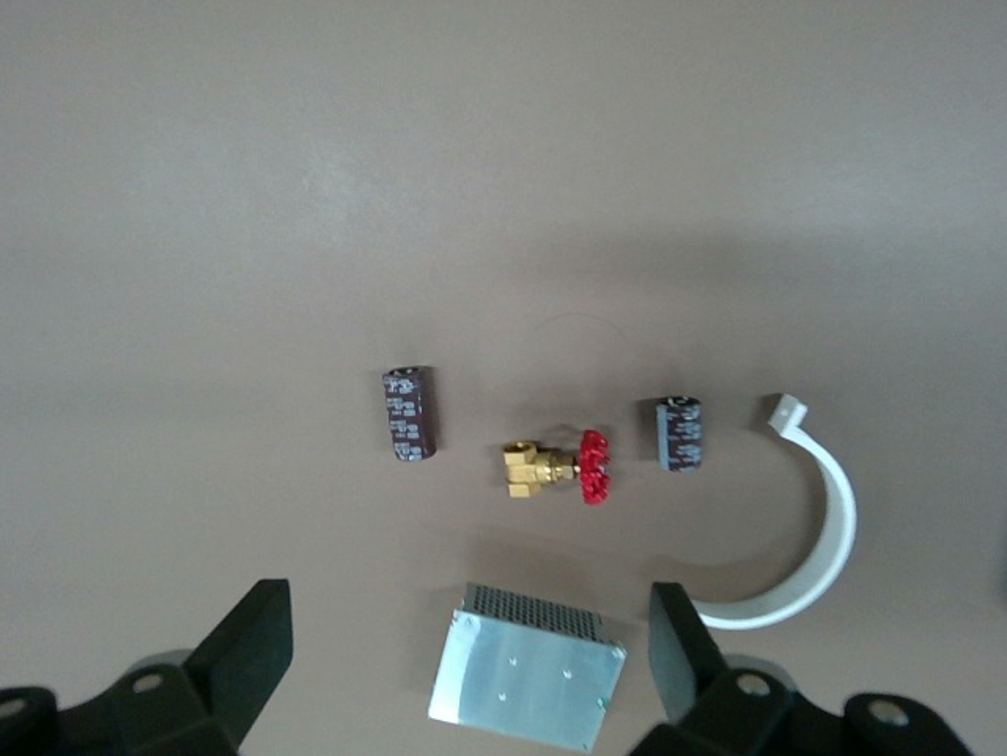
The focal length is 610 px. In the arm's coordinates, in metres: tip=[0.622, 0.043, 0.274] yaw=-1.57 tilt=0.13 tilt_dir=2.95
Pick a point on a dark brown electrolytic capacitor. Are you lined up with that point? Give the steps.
Dark brown electrolytic capacitor: at (406, 385)
Where the gripper would land: (503, 389)
Error right in the picture ≈ -0.063 m
Error up in the picture ≈ 0.010 m
Picture right, in the arm's axes = (cos(yaw), sin(yaw)) = (cos(-1.57), sin(-1.57)) = (0.001, -1.000)
Picture up, in the arm's axes = (-sin(yaw), cos(yaw)) = (1.000, 0.001)
Move = error right × picture right + error up × picture up = -0.063 × (0.001, -1.000) + 0.010 × (1.000, 0.001) = (0.010, 0.063) m
Target = tip + move = (0.622, 0.043) + (0.010, 0.063) = (0.632, 0.106) m
Distance to move = √(0.010² + 0.063²) = 0.064 m
Lined up (within 0.02 m)? 0.064 ≥ 0.02, so no
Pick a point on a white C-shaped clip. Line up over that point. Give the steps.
White C-shaped clip: at (798, 591)
Where the gripper would land: (503, 389)
Error right in the picture ≈ 0.218 m
Error up in the picture ≈ -0.153 m
Picture right, in the arm's axes = (cos(yaw), sin(yaw)) = (cos(-1.57), sin(-1.57)) = (0.001, -1.000)
Picture up, in the arm's axes = (-sin(yaw), cos(yaw)) = (1.000, 0.001)
Move = error right × picture right + error up × picture up = 0.218 × (0.001, -1.000) + (-0.153) × (1.000, 0.001) = (-0.153, -0.218) m
Target = tip + move = (0.622, 0.043) + (-0.153, -0.218) = (0.469, -0.175) m
Distance to move = √((-0.153)² + (-0.218)²) = 0.266 m
Lined up to begin with (within 0.02 m)? 0.266 ≥ 0.02, so no
